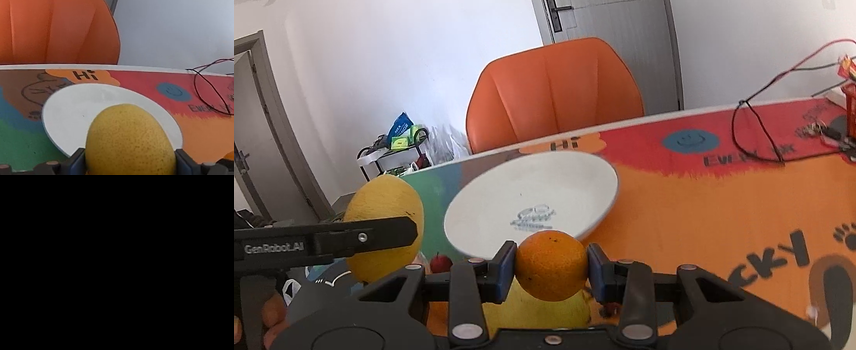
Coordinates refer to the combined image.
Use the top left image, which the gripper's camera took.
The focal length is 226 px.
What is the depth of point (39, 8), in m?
0.650
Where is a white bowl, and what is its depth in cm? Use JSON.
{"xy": [80, 116], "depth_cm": 34.9}
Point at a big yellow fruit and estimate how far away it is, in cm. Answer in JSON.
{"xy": [131, 155], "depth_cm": 11.7}
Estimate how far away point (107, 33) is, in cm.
72.8
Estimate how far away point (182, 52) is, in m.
1.301
